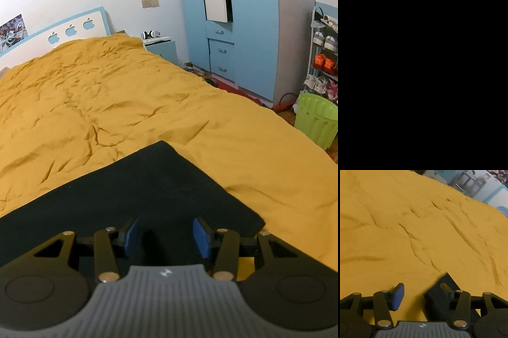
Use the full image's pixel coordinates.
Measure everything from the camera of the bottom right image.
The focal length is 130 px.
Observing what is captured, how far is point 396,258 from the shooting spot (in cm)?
20.8

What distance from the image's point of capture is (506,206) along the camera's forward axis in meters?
1.420

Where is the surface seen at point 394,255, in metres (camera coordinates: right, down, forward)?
(-0.048, 0.003, 0.207)

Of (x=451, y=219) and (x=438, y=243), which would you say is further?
(x=451, y=219)

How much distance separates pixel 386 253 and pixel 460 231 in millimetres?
284

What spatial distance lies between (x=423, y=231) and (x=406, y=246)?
0.251ft

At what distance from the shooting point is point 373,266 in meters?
0.170

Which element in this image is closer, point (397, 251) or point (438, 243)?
point (397, 251)

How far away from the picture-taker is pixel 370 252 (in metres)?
0.177

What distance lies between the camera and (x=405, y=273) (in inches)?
7.85

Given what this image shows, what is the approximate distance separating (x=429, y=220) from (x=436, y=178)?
4.954ft

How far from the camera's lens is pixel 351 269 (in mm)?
144

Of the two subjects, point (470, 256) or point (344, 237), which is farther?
point (470, 256)

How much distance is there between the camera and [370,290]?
5.81 inches

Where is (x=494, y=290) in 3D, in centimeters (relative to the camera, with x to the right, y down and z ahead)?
(24.0, 12.3, 38.8)

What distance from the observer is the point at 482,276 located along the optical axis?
0.376m

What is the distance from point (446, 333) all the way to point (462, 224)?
17.30 inches
